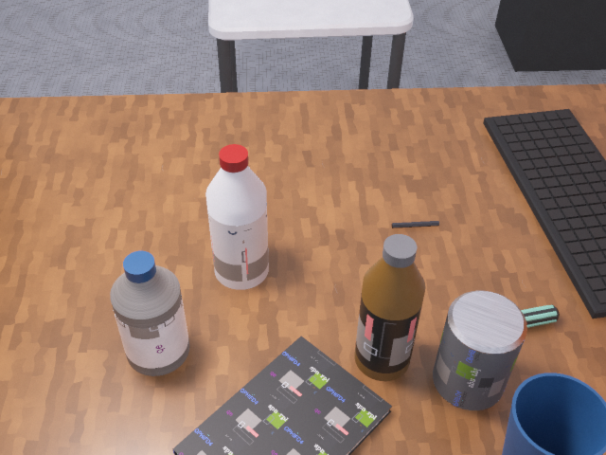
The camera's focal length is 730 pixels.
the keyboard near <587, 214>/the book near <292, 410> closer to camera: book
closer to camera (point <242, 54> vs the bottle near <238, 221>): bottle near <238, 221>
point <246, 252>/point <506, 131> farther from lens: point <506, 131>
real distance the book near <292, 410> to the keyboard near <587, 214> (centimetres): 46
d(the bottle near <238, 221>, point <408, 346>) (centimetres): 22
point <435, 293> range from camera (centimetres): 86
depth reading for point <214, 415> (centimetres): 73
